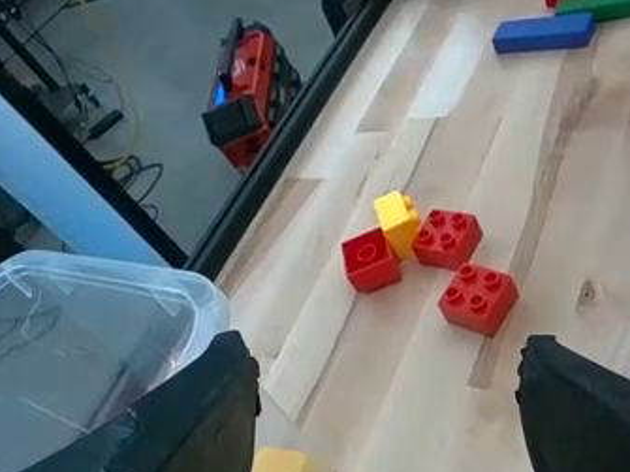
**After a pan to centre the small red four-stud block at (476, 301) that goes twice as far as needed, on which side of centre does the small red four-stud block at (476, 301) end up, right or left?**
left

**If x were measured rightward from the left edge, which of the small red four-stud block at (476, 301) and the image centre would have the higher x, the object or the centre?**
the object

